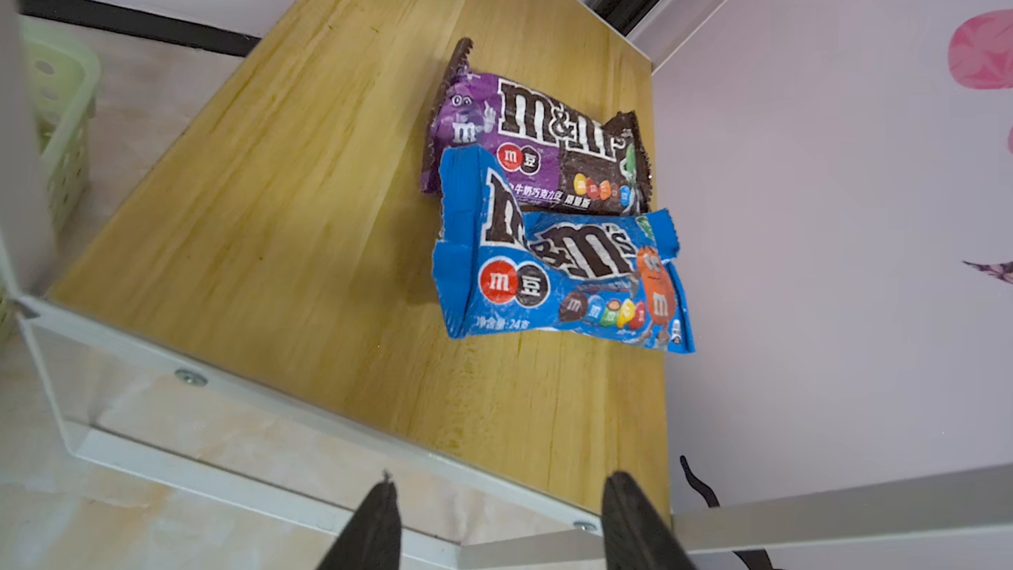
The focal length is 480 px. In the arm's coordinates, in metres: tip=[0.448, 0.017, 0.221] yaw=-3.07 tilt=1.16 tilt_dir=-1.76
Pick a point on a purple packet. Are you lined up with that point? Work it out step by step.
Purple packet: pixel (574, 164)
Spot straight below the gripper: (285, 561)
Error right in the image ≈ 0.055 m
Error up in the image ≈ 0.128 m
Image right, in the arm's axes = (cos(yaw), sin(yaw)) = (cos(-3.07), sin(-3.07)) = (-0.997, -0.072)
Image up, in the arm's axes = (-sin(yaw), cos(yaw)) = (0.072, -0.997)
Move = error right * image right + error up * image up = 0.055 * (-0.997, -0.072) + 0.128 * (0.072, -0.997) = (-0.046, -0.132) m
Target = tip + move = (0.448, 0.017) + (-0.046, -0.132) = (0.402, -0.115) m
Distance to move = sqrt((-0.046)^2 + (-0.132)^2) = 0.140 m
Lined up (within 0.02 m)? 0.140 >= 0.02, so no
